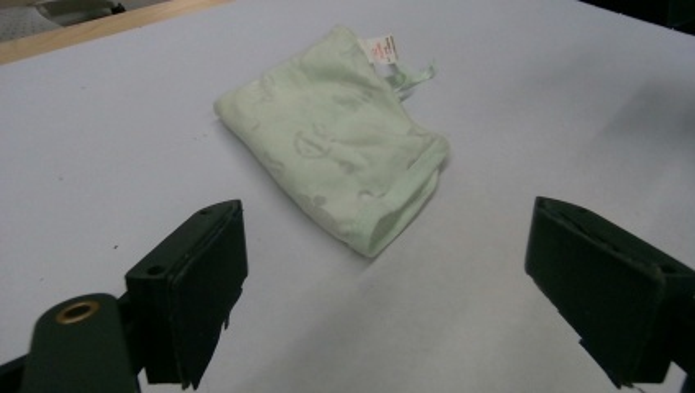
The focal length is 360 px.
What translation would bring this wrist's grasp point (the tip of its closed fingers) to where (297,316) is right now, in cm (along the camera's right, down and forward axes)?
(-3.2, 4.5, 4.2)

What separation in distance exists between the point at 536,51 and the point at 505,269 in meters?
0.241

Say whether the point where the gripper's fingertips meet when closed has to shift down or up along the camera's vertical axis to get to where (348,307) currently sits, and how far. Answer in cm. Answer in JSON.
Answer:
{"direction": "down", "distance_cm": 4.2}

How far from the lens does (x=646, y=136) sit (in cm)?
24.7

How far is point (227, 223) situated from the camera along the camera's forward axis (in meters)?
0.084

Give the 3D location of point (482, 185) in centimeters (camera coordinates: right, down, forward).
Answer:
(8.0, -0.6, 21.0)

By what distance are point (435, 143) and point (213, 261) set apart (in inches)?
6.68

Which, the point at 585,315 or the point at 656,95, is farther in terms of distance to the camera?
the point at 656,95

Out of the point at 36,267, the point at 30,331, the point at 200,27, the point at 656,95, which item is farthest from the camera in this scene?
the point at 200,27

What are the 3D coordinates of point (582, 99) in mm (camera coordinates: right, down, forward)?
(182, -76, 275)

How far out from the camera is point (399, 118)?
233 mm

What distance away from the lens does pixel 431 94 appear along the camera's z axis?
0.270 m

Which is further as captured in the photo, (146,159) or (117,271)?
(146,159)

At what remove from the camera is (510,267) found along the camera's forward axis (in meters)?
0.175

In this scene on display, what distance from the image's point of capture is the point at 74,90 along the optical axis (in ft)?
0.835

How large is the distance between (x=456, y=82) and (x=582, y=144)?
0.101 m

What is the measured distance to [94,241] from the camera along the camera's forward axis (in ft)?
0.575

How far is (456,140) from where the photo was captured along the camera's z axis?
237mm

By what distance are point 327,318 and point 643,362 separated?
4.44 inches

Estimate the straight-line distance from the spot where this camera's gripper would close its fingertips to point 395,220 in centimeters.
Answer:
7.5

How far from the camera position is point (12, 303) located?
0.504 ft

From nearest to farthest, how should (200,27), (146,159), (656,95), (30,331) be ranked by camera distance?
1. (30,331)
2. (146,159)
3. (656,95)
4. (200,27)

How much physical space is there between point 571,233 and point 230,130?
20.7 cm

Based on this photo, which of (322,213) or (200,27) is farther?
(200,27)

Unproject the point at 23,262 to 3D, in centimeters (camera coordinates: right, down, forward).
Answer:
(-15.3, 3.1, 16.6)

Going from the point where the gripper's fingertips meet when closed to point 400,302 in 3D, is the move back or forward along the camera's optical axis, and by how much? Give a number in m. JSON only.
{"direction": "forward", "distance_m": 0.048}

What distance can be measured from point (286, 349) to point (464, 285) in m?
0.086
